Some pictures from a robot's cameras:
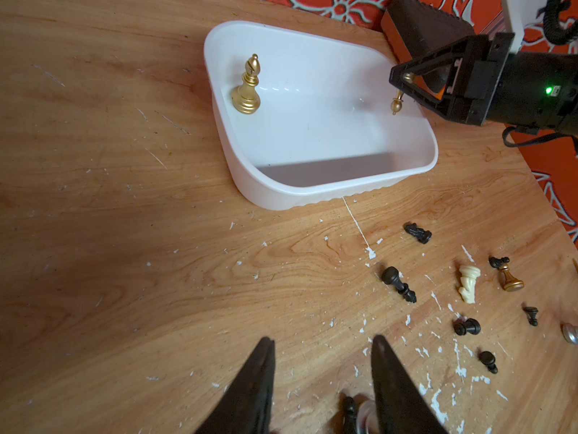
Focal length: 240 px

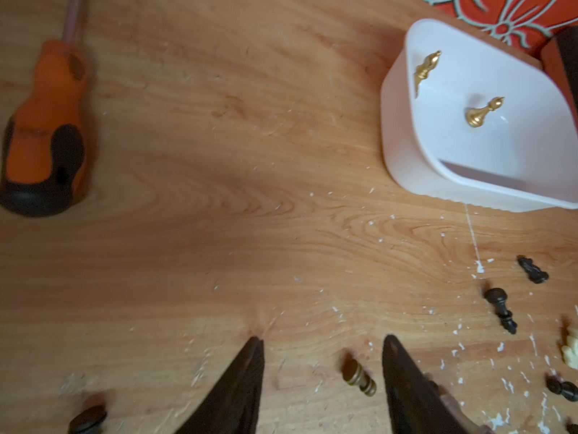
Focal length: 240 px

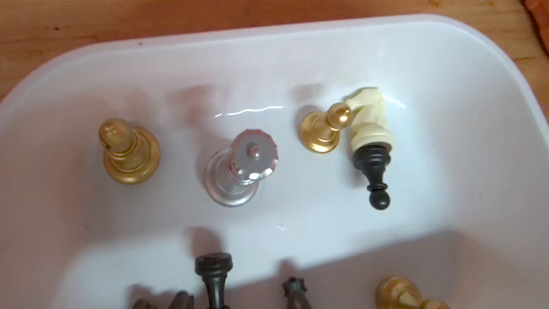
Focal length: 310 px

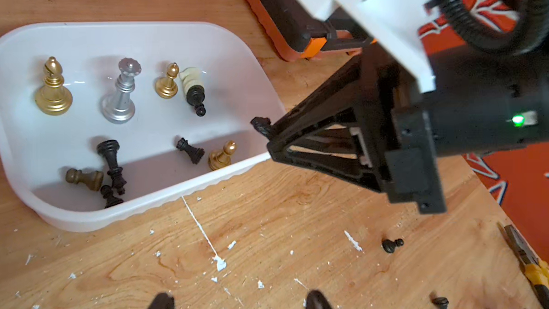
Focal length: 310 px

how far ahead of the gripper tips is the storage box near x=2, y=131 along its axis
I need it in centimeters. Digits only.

11.5

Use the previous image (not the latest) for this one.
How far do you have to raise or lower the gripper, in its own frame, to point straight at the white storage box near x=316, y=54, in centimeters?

up by 5.0

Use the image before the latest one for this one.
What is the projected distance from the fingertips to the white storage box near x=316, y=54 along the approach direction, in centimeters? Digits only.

9.3

